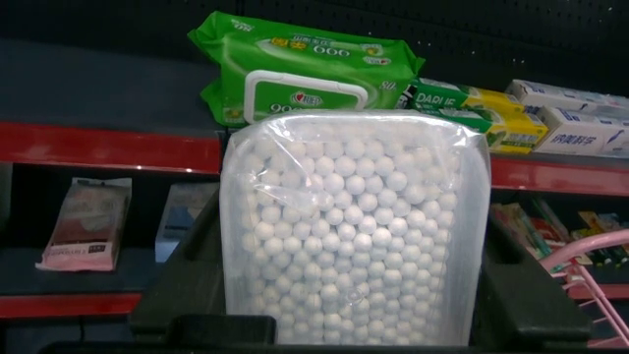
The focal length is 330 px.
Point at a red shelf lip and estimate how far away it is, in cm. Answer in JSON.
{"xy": [37, 144], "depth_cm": 30.8}
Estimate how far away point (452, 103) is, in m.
0.426
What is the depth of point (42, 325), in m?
0.653
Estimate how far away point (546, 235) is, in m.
0.936
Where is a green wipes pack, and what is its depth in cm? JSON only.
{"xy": [293, 67], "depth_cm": 28.9}
